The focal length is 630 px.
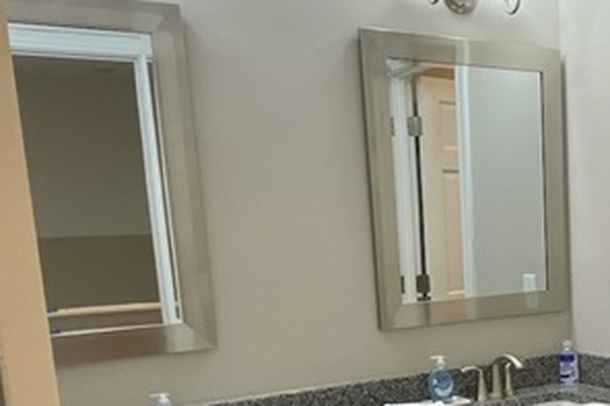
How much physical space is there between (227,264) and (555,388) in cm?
120

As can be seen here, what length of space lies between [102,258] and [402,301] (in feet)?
2.95

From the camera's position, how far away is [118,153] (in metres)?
1.71

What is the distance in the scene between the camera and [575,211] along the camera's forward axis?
7.09 ft

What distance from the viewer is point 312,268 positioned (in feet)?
6.13

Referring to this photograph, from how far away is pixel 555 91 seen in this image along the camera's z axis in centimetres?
217

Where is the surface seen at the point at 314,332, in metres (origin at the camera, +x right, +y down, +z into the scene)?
(0.03, 0.39, 1.87)

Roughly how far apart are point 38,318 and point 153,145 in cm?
134

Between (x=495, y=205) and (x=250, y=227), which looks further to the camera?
(x=495, y=205)

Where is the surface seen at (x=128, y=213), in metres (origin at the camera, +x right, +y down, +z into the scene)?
(-0.46, 0.03, 1.73)

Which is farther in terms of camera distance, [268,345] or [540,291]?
[540,291]

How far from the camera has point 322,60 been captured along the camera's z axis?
6.16 feet

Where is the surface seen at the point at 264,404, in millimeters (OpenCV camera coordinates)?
(-107, 570, 1797)

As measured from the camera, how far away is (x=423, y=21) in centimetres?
201

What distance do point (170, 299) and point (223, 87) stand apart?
60 centimetres

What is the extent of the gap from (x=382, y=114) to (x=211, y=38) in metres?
0.56

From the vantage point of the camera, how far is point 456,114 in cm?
208

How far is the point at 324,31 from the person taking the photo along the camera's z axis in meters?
1.88

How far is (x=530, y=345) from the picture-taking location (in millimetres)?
2145

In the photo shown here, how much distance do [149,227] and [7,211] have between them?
1.35m
